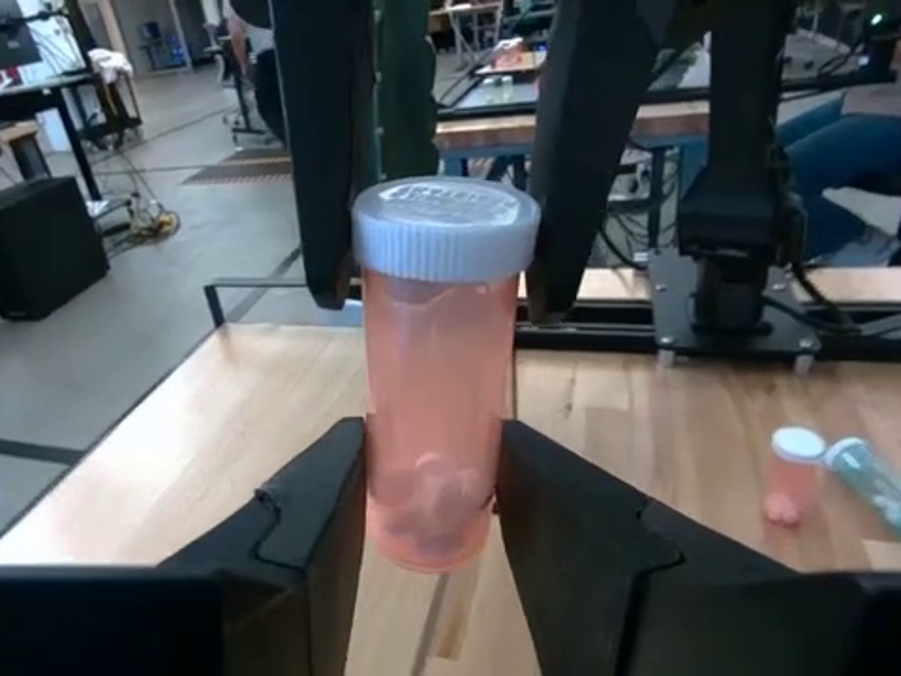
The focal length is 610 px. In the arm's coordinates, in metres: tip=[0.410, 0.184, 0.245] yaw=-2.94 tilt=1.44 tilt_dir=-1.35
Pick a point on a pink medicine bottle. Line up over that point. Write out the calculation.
Pink medicine bottle: pixel (436, 338)
Going straight down, the gripper lands at: (441, 449)
Offset right in the picture ~ 0.003 m
Offset up in the picture ~ -0.011 m (measured parallel to the ground, though from here the point appears above the landing spot)
Picture right, in the arm's axes = (cos(yaw), sin(yaw)) = (cos(-2.94), sin(-2.94)) = (-0.980, -0.200)
Picture up, in the arm's axes = (-sin(yaw), cos(yaw)) = (0.200, -0.980)
Move = offset right * picture right + offset up * picture up = 0.003 * (-0.980, -0.200) + (-0.011) * (0.200, -0.980) = (-0.005, 0.010) m
Goal = tip + move = (0.410, 0.184) + (-0.005, 0.010) = (0.405, 0.194) m
Length of the move = sqrt((-0.005)**2 + 0.010**2) = 0.011 m
Lined up to begin with (within 0.02 m)? 0.011 < 0.02, so yes
